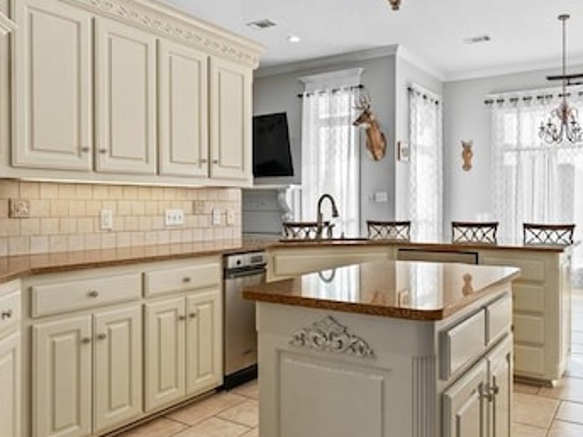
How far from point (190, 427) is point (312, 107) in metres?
5.14

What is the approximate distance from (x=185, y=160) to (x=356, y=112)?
12.3 feet

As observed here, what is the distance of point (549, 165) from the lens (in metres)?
6.75

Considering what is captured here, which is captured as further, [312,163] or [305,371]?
[312,163]

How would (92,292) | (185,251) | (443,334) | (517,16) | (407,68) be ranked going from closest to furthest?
(443,334)
(92,292)
(185,251)
(517,16)
(407,68)

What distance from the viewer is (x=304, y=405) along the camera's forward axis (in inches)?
61.6

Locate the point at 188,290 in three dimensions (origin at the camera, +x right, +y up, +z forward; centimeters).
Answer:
(-58, -42, 314)

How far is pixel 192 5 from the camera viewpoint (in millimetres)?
3855

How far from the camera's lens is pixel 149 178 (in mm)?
3359

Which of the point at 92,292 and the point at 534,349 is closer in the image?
the point at 92,292

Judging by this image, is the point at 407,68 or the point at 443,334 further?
the point at 407,68

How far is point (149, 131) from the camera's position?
335cm

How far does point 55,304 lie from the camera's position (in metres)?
2.52

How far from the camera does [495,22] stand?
5.39m

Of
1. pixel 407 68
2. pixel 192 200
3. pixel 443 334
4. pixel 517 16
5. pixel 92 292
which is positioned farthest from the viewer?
pixel 407 68

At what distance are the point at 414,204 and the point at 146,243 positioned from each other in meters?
4.27

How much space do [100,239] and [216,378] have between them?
1118 millimetres

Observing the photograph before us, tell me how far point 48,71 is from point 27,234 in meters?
0.88

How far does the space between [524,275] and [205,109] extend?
2.48 metres

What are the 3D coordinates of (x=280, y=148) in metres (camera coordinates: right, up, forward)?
(-0.11, 0.97, 7.17)

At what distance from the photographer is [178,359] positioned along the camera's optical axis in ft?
10.2

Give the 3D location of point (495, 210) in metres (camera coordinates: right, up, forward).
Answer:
(3.02, 0.11, 7.17)

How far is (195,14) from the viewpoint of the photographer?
388 cm
